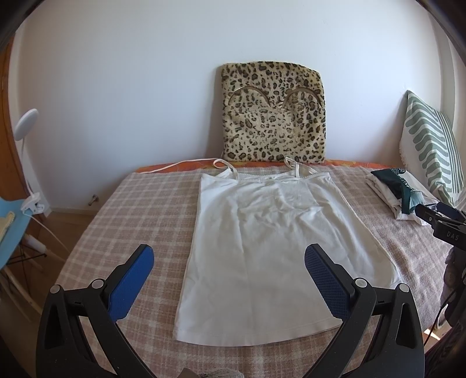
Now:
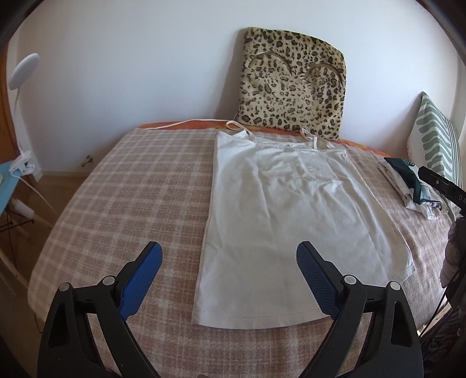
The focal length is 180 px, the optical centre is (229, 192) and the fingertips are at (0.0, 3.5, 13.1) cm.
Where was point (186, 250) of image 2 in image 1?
[171, 282]
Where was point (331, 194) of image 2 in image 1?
[307, 222]
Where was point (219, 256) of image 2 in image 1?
[196, 286]
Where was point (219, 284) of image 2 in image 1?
[196, 309]
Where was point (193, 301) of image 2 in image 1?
[174, 322]
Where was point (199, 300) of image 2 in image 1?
[178, 321]
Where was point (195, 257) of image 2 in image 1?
[178, 288]
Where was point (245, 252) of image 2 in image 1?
[219, 283]
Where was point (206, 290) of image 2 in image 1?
[184, 313]
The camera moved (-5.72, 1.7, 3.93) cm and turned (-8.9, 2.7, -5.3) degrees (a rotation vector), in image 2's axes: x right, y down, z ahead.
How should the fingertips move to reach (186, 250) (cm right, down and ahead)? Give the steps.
Same point in image 1: (171, 282)
Lens distortion: too large to triangulate
Estimated depth ≈ 21.7 cm
Right of the camera ≈ -5.5 cm
Down from the camera ≈ 7.4 cm
From the fingertips = (right, down, depth) - fingertips = (-5.5, 7.4, 21.7) - (0.0, 3.5, 13.1) = (-5.5, 3.9, 8.6) cm
Would the fingertips close on that exact spot? no
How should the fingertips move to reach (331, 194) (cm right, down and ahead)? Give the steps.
Same point in image 1: (307, 222)
Lens distortion: too large to triangulate
Estimated depth ≈ 30.1 cm
Right of the camera ≈ 19.1 cm
Down from the camera ≈ 0.3 cm
From the fingertips = (right, down, depth) - fingertips = (19.1, 0.3, 30.1) - (0.0, 3.5, 13.1) = (19.1, -3.2, 17.0) cm
Would the fingertips close on that exact spot? no
